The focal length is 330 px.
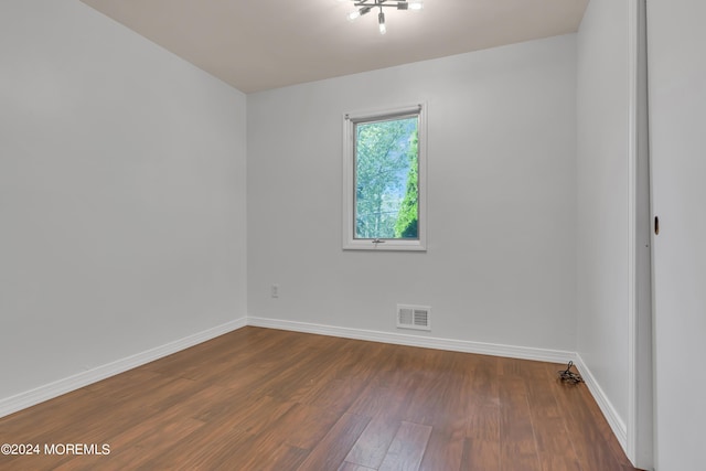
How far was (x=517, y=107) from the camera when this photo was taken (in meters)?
2.67

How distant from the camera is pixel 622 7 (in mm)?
1569

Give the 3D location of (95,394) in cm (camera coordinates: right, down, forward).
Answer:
(-162, 100, 208)

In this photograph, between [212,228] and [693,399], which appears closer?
[693,399]

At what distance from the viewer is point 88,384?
2211 mm

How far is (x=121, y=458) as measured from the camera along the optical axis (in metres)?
1.47

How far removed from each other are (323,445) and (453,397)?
34.9 inches

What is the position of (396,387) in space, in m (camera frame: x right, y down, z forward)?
(0.28, 1.00, 2.16)

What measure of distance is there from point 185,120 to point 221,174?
1.95ft

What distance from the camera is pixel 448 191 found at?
9.46 feet

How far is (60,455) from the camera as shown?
4.92 feet

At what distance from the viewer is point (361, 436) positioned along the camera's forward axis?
5.37ft

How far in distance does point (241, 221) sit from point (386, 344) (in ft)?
6.61

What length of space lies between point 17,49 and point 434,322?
3377 mm

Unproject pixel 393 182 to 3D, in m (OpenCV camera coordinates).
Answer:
(0.39, -0.51, 3.18)

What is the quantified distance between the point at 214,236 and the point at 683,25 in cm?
338

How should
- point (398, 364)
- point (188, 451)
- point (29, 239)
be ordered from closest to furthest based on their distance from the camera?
point (188, 451), point (29, 239), point (398, 364)

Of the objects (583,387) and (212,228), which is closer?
(583,387)

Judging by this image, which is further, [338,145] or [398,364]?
[338,145]

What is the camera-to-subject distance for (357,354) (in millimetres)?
2770

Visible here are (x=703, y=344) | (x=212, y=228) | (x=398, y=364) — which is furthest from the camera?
(x=212, y=228)

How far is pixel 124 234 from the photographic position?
97.1 inches

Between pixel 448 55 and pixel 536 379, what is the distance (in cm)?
267
